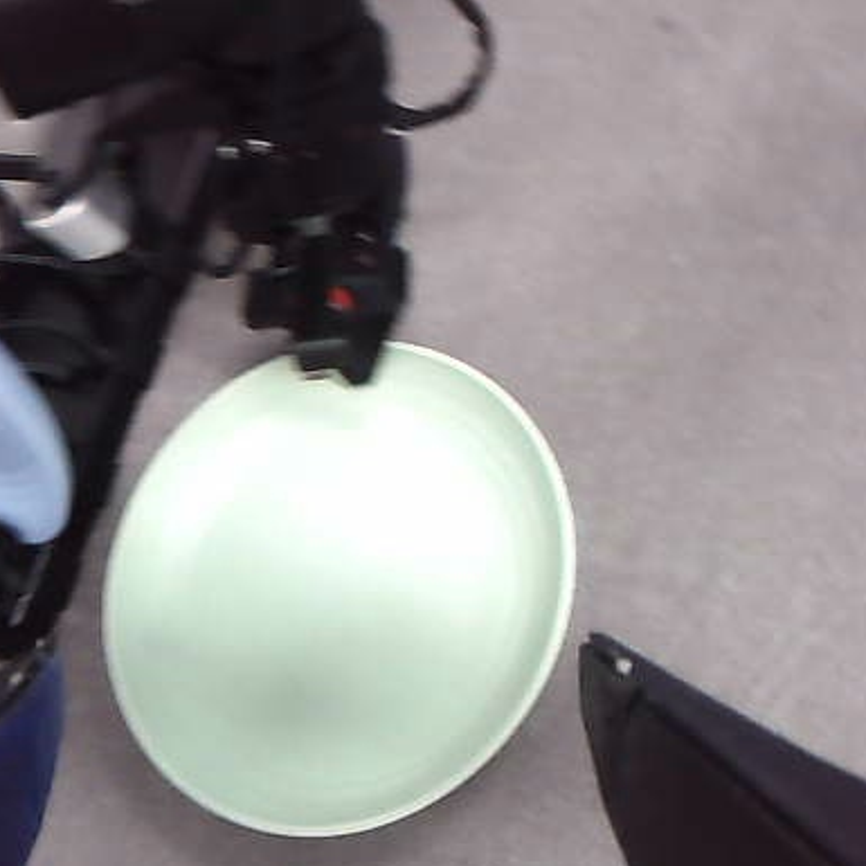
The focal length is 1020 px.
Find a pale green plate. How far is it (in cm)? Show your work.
Pixel: (343, 567)
Opposite edges: (104, 624), (573, 562)
Size in the image = √((573 − 104)² + (624 − 562)²) = 473 px
True size ≈ 20.1 cm
Distance from the camera = focal length × true size ÷ size in the image = 1020 × 20.1 ÷ 473 = 43.3 cm
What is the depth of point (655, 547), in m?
0.381
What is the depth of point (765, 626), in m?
0.357
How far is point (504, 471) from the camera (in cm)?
40.2
